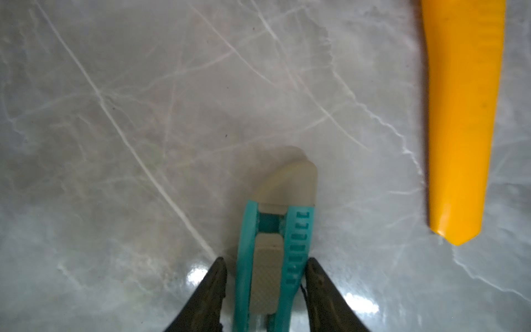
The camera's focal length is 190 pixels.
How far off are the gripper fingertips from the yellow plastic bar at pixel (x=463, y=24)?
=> 0.142 m
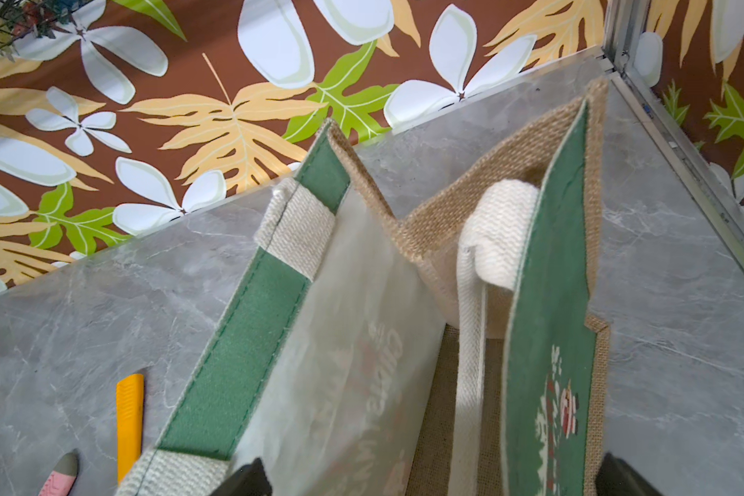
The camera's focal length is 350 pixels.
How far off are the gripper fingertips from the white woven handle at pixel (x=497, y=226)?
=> 0.078 m
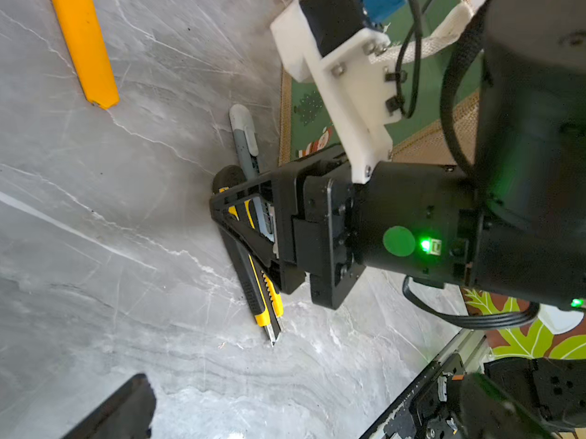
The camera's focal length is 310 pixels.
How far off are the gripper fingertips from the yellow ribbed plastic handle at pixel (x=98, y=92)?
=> 0.255 m
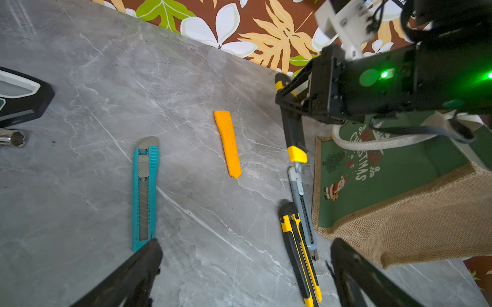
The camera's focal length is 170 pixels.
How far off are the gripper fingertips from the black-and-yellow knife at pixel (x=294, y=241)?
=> 0.226 m
